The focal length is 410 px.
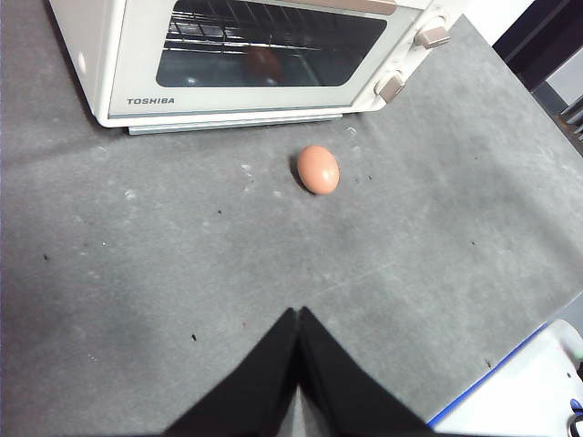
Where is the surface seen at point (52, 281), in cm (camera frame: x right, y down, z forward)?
(-17.7, 4.5, 29.9)

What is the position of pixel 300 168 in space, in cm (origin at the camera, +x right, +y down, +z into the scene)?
(0.2, -5.5, 45.6)

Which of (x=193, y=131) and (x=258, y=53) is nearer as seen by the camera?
(x=258, y=53)

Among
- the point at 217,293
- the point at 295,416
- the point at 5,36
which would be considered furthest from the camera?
the point at 5,36

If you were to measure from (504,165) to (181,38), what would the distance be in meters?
0.590

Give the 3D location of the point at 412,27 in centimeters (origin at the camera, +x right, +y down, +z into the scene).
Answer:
(11.9, -20.0, 43.4)

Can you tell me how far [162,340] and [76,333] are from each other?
0.058 metres

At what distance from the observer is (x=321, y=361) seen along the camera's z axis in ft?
0.283

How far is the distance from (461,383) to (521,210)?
1.144 feet

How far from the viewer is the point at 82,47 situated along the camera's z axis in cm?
33.6

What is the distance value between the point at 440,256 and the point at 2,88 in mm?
484

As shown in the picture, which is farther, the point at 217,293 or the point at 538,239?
the point at 538,239

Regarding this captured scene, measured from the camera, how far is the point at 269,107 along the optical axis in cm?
44.9

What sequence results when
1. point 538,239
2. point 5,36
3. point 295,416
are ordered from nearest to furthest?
point 295,416 → point 5,36 → point 538,239

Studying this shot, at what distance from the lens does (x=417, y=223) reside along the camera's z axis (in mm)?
522

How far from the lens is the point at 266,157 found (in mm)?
463

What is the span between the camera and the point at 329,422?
0.223ft

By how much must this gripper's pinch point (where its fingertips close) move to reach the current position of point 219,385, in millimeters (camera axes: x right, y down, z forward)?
(-16, 3, -42)

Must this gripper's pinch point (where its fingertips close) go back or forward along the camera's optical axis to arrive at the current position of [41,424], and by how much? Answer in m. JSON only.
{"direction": "forward", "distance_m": 0.132}

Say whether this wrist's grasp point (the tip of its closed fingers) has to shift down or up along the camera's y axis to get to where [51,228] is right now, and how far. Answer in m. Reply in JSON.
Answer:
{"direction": "up", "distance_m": 0.023}

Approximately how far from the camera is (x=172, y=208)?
0.375 m

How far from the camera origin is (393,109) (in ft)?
2.104

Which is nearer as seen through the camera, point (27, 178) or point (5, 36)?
point (27, 178)

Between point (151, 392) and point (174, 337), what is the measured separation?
4.2 cm

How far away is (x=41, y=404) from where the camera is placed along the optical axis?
0.260 m

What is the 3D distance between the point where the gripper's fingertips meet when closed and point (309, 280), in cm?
28.1

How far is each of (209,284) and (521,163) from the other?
63.3 cm
